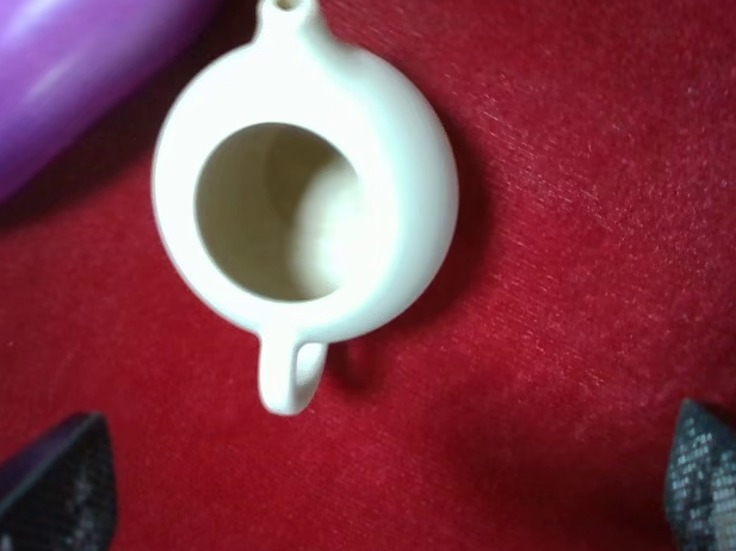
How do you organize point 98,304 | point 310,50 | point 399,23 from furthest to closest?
point 98,304, point 399,23, point 310,50

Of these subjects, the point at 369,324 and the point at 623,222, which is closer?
the point at 369,324

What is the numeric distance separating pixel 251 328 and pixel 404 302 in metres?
0.043

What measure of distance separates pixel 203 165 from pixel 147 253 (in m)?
0.085

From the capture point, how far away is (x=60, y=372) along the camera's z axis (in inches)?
10.98

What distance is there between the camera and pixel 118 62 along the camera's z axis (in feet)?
0.660

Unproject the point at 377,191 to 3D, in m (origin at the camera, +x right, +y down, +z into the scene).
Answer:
(0.002, -0.021, 0.177)

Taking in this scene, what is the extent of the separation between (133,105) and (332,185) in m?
0.073

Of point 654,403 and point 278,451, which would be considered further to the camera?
point 278,451

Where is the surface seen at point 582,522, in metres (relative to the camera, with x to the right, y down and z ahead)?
(0.077, 0.088, 0.259)

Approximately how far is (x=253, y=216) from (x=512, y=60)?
0.300ft

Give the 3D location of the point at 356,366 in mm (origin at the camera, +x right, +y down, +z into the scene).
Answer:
(-4, 33, 256)

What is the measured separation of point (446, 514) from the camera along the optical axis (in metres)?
0.268

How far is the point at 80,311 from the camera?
26.9 centimetres

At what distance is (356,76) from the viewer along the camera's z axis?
17.4 centimetres

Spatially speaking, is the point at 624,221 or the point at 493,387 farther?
the point at 493,387

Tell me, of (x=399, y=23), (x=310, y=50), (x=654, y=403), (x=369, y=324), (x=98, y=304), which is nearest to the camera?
(x=310, y=50)

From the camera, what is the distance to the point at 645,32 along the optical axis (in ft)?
0.686

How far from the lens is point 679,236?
0.224 m

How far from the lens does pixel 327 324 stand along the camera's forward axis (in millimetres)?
193

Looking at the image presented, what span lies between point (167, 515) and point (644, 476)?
0.182m

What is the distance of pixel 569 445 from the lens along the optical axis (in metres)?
0.251
